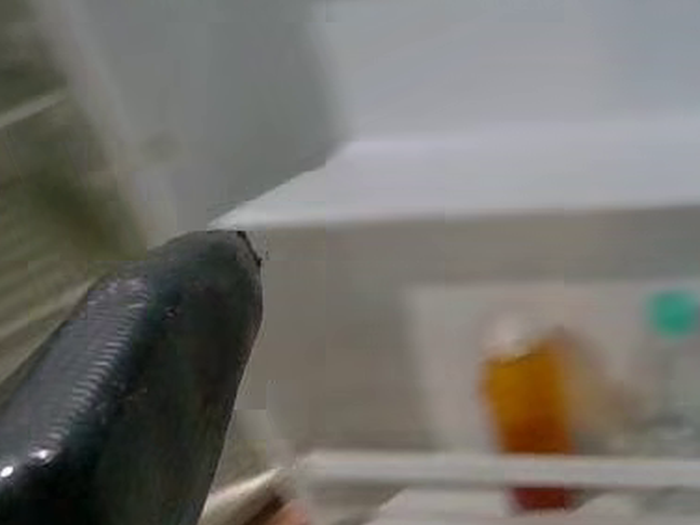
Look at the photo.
From the lens, the spot at (570, 30) is about 38.0 cm away.
Depth comparison of the spot at (67, 363) and the spot at (488, 159): the farther is the spot at (488, 159).
Relative to the camera, the spot at (203, 360) sits at a depth of 8.4 cm.
Between the spot at (393, 66) and the spot at (149, 330), the one lying at greater depth is the spot at (393, 66).
The camera sees the spot at (583, 142) at a depth of 41.2 cm.
